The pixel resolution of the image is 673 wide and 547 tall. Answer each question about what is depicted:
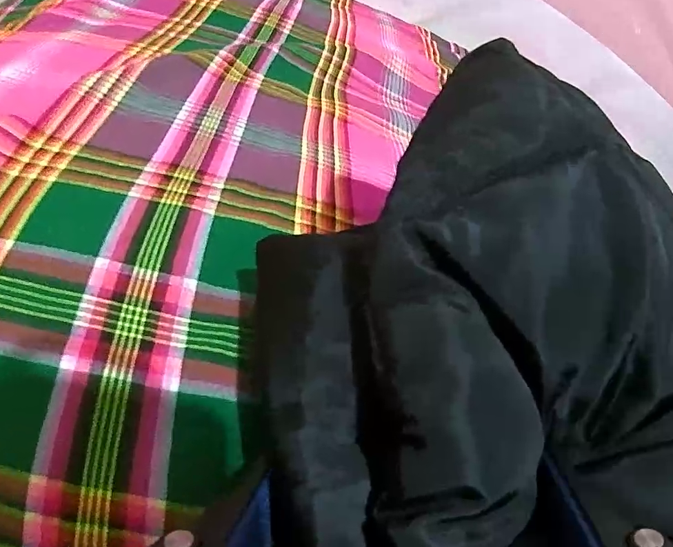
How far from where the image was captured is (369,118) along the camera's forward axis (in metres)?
0.304

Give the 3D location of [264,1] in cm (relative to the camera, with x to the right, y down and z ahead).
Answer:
(-8.7, -29.0, 37.8)

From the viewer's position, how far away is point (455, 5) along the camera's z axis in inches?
22.16

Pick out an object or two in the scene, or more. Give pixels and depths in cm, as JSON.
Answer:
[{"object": "thick black puffer jacket", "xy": [552, 283], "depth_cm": 10.9}]

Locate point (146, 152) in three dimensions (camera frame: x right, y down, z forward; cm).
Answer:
(-9.0, -5.9, 18.0)

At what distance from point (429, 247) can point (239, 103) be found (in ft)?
0.607

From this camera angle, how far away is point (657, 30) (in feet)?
1.682

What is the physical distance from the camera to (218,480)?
10.1cm

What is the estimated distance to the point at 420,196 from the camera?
12.1cm

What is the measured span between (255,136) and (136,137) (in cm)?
6.8

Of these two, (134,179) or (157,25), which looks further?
(157,25)

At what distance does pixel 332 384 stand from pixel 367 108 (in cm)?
25.9

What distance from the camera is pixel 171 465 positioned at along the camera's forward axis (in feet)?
0.325

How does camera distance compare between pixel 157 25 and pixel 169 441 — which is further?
pixel 157 25

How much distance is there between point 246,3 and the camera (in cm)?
35.8

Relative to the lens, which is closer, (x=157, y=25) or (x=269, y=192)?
(x=269, y=192)

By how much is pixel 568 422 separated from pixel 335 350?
71mm

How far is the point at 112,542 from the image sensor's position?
0.255 feet
